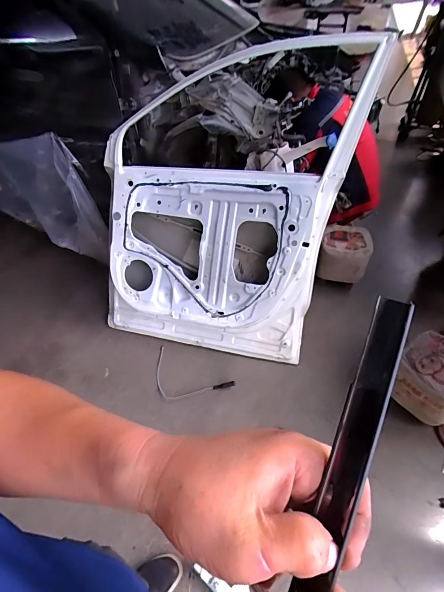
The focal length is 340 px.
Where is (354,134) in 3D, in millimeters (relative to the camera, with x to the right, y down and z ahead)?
(480, -586, 1232)

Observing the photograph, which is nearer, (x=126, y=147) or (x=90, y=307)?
(x=126, y=147)

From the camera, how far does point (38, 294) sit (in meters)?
2.08

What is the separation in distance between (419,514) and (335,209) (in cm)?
137.7

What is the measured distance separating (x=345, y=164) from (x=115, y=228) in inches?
40.83

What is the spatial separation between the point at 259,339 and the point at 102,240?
1033mm

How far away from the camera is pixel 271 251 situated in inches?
59.33

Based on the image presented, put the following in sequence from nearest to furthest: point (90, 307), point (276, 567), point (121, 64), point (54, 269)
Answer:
1. point (276, 567)
2. point (121, 64)
3. point (90, 307)
4. point (54, 269)

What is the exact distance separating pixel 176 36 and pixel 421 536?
2.07 meters

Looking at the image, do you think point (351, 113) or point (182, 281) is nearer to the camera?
point (351, 113)

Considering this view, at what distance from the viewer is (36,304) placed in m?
2.02

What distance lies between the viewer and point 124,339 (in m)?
1.82

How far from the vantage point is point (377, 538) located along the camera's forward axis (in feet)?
3.68

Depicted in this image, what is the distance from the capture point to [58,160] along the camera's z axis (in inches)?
67.54

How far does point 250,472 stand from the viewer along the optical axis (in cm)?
18.5

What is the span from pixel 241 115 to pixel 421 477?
5.034 ft

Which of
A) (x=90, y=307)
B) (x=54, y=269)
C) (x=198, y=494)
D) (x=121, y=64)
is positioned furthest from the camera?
(x=54, y=269)

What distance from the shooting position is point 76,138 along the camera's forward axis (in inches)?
62.16

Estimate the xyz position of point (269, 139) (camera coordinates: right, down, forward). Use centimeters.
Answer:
(19.5, -64.4, 140.2)

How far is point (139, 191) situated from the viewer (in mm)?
1523

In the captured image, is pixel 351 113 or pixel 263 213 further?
pixel 263 213

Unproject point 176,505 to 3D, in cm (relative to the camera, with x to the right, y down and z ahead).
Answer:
(-2.4, 11.2, 18.2)

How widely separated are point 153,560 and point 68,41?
1851 mm
